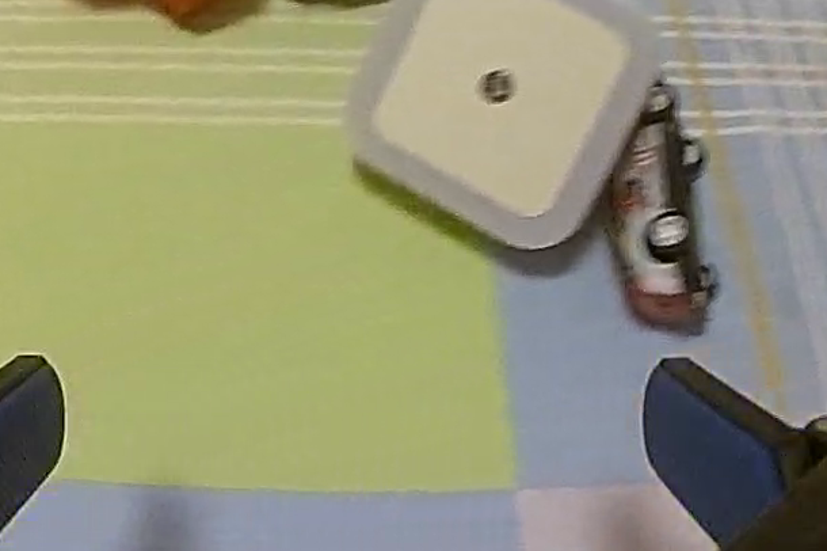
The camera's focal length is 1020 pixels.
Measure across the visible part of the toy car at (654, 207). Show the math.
Actual span ≈ 2.1 cm
Edges: (606, 212), (691, 204)
Span in pixels = √((691 − 606)² + (212 − 204)²) = 85 px
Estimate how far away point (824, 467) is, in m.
0.092
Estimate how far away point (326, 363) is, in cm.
23.3
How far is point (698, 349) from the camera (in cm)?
24.1
